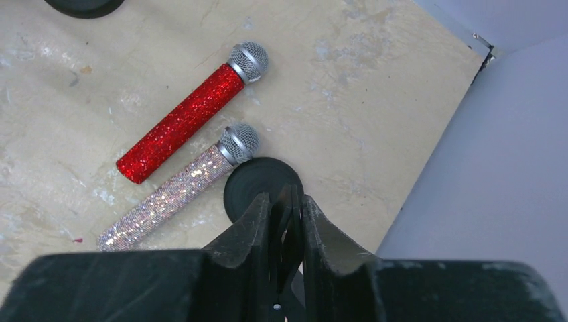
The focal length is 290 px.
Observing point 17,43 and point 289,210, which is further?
point 17,43

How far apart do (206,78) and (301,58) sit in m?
0.135

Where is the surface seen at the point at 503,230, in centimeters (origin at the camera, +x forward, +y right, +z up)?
(31.4, 23.4, -7.1)

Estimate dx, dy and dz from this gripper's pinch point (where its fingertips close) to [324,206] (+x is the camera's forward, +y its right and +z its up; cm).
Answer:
(28.0, 5.3, -3.5)

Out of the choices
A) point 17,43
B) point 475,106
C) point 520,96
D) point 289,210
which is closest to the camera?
point 289,210

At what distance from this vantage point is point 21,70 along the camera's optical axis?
1.154 ft

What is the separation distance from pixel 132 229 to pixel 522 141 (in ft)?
1.607

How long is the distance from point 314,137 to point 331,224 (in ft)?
1.080

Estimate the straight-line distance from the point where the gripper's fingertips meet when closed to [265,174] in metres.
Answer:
0.250

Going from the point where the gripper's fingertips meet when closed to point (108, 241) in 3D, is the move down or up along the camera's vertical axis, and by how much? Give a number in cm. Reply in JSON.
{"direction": "down", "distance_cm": 6.7}

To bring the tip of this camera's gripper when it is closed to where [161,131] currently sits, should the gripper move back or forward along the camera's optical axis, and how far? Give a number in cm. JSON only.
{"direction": "forward", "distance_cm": 20.4}

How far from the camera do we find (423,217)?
0.428m

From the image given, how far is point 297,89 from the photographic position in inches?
16.35

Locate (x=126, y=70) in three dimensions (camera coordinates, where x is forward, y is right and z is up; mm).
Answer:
(373, -211, 123)

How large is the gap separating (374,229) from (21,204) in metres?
0.473

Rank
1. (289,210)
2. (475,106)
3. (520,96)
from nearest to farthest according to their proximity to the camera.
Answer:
(289,210) < (520,96) < (475,106)

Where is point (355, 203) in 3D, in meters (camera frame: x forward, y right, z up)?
(0.437, 0.099, -0.058)

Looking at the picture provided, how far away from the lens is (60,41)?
1.176ft

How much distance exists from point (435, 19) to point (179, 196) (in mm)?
462

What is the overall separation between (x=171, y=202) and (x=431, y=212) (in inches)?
14.07

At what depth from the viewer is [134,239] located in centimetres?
35.1

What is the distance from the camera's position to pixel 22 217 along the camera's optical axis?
1.171 feet

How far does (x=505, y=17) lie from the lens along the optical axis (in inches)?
16.63

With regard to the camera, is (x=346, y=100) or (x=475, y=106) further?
(x=475, y=106)

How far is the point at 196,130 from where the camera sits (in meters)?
0.366

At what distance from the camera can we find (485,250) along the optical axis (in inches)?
12.54

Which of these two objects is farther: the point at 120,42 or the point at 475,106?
the point at 475,106
